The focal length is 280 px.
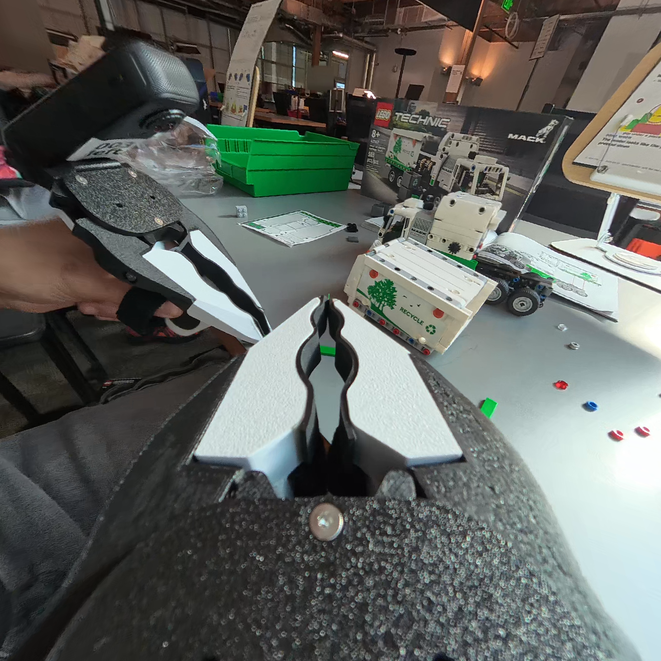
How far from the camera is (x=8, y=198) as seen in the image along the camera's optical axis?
2.293 ft

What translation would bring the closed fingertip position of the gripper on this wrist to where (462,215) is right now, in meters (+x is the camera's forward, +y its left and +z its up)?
(0.152, -0.145, 0.111)

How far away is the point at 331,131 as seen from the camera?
347.9cm

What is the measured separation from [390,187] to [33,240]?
62.6 cm

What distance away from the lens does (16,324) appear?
0.902ft

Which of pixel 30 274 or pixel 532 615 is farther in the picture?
pixel 30 274

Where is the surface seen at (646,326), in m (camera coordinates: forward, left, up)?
(0.331, -0.378, 0.005)

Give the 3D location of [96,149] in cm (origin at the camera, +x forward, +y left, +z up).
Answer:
(16.5, 13.9, 10.7)

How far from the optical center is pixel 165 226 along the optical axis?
0.651ft

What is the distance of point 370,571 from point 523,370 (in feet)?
0.85

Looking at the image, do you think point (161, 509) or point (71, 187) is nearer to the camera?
point (161, 509)

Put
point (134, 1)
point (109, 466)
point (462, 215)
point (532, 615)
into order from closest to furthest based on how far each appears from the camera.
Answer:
point (532, 615) → point (109, 466) → point (462, 215) → point (134, 1)

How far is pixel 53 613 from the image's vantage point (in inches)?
1.70

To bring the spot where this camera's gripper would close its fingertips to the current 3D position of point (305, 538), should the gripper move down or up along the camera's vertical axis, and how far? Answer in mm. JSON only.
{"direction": "down", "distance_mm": 51}

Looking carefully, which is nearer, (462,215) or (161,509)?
(161,509)

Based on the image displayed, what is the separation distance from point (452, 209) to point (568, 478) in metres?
0.26

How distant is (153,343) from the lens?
123.4cm

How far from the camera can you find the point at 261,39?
976 millimetres

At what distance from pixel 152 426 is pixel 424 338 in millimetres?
301

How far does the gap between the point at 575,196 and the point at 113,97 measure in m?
1.61

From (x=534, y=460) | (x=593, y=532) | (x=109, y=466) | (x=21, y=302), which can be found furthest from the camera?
(x=109, y=466)

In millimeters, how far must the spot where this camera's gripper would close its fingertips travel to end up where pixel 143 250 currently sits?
126

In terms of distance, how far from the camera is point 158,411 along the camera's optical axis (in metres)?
0.32

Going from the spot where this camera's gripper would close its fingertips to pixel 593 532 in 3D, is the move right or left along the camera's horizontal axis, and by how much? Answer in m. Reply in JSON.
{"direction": "right", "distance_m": 0.141}

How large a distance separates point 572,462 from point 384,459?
0.19m

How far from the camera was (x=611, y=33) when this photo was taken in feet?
14.62

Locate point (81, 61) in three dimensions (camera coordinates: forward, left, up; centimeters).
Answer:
(218.5, 196.5, 212.2)
